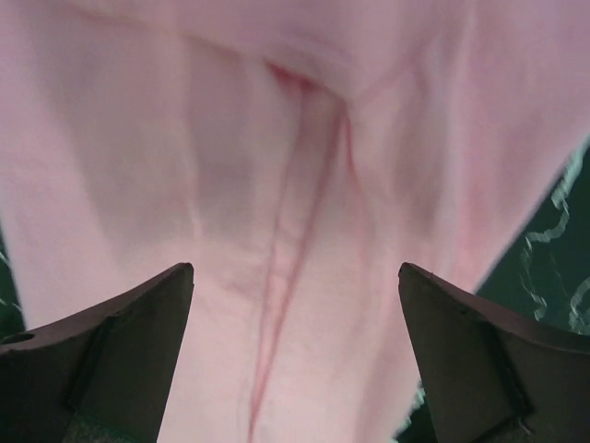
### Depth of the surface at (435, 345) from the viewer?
approx. 0.112 m

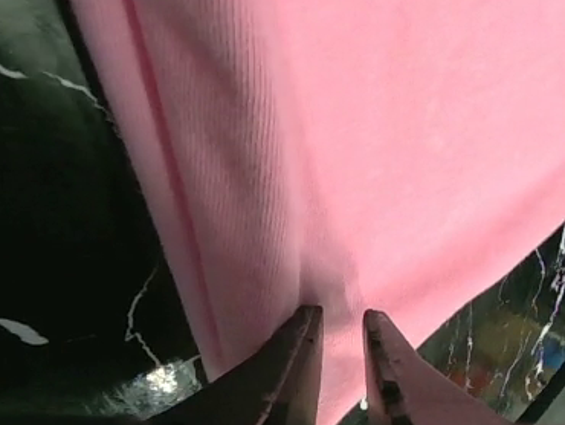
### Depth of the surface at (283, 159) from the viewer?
approx. 0.115 m

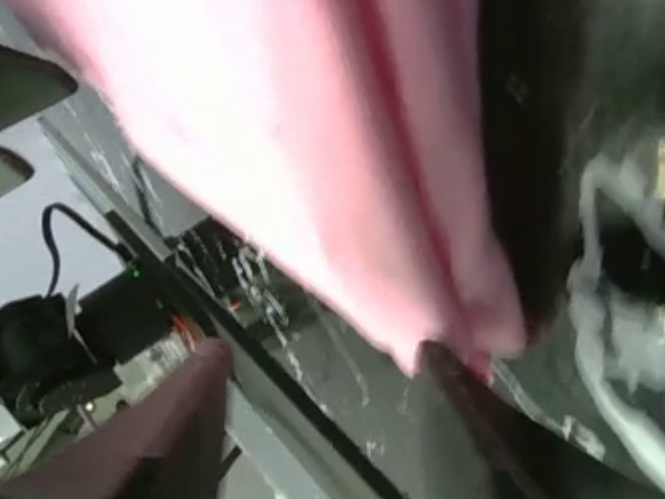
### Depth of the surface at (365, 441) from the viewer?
approx. 0.345 m

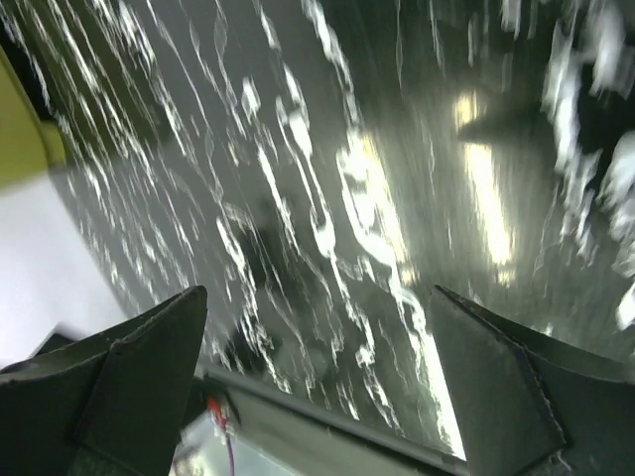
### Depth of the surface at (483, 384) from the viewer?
approx. 0.101 m

